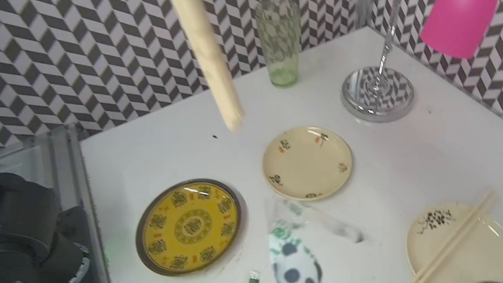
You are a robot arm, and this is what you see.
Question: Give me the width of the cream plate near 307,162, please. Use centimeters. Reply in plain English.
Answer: The estimated width of the cream plate near 307,162 is 15.7 cm.

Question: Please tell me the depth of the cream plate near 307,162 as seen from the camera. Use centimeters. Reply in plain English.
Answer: The estimated depth of the cream plate near 307,162 from the camera is 53.1 cm.

